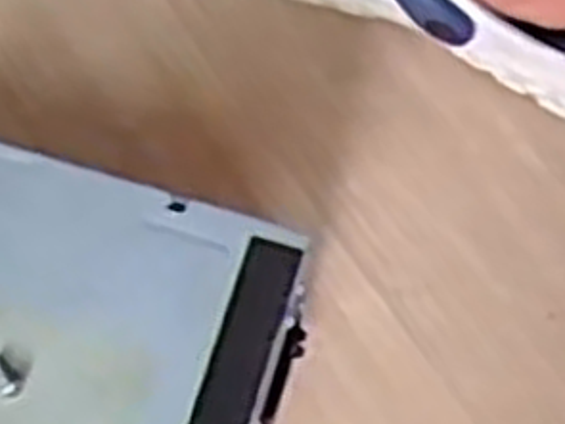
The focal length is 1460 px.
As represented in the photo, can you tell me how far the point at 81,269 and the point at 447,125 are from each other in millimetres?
189

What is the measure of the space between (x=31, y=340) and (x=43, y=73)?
0.561 feet

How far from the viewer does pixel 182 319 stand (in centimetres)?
46.1

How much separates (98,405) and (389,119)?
0.646 feet

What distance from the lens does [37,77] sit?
592 mm

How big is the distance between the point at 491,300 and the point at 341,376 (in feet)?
0.225

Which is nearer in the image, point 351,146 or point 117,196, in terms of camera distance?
point 117,196

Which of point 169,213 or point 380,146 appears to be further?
point 380,146

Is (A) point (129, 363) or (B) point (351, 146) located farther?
(B) point (351, 146)

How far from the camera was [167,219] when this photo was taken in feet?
1.541

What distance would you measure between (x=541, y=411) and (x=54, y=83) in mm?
234

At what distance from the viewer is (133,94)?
0.593 metres

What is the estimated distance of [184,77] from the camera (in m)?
0.594

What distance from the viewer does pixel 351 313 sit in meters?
0.567

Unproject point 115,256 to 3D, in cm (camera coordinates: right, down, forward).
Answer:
(-5.3, 1.4, 46.5)

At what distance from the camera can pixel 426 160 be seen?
0.586 m

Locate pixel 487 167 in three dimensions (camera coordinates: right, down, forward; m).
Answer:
(0.083, -0.018, 0.589)

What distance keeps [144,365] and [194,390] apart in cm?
1.7

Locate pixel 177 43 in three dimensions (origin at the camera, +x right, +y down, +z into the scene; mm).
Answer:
(-43, -69, 598)

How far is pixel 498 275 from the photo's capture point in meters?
0.580

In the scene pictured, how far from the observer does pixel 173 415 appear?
0.451 m
